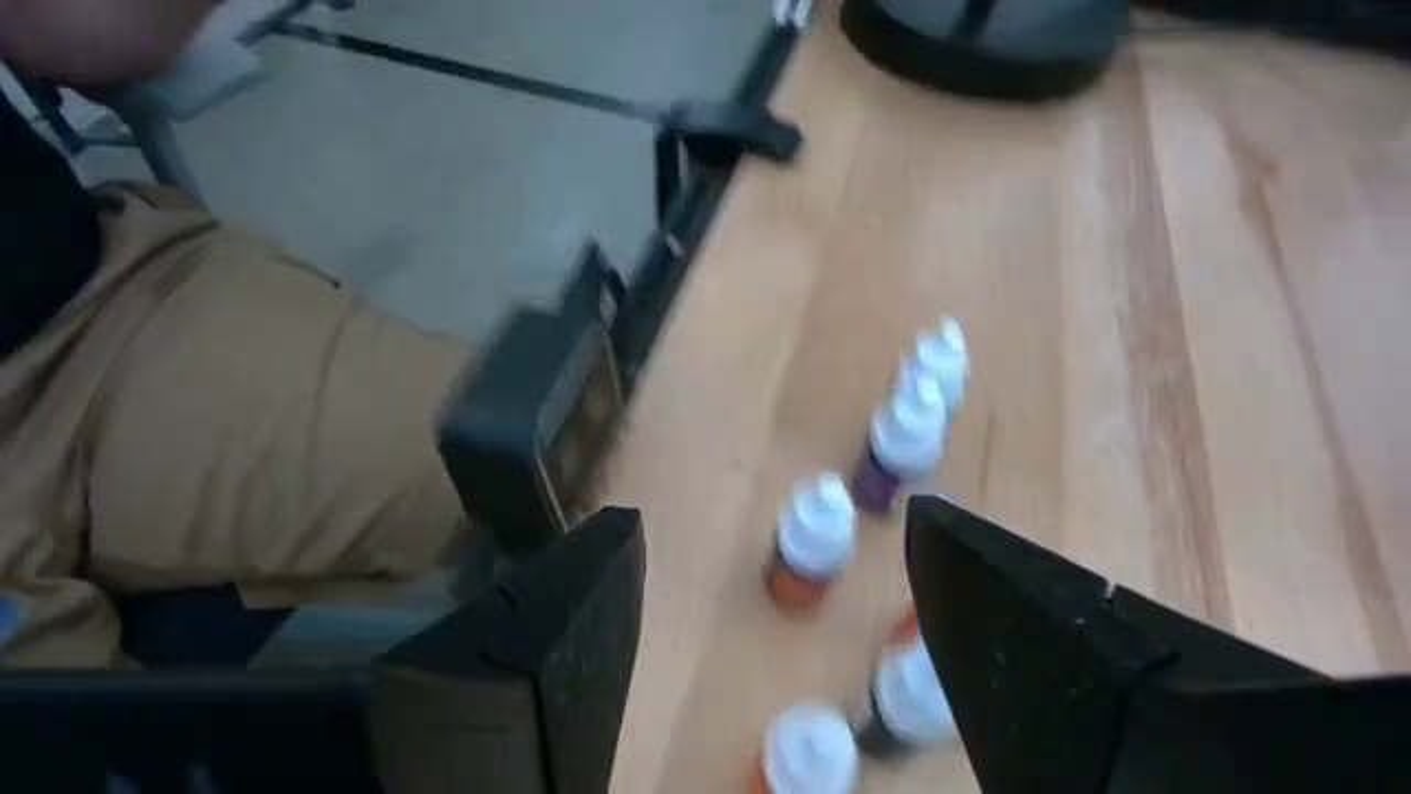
Not the length, the width: how wide is the small white-capped bottle at (898, 462)? A rough figure will do.
=> about 2 cm
Work out whether the small white-capped bottle at (898, 462) or the small white bottle cap at (810, 748) is the more distant one.
=> the small white-capped bottle
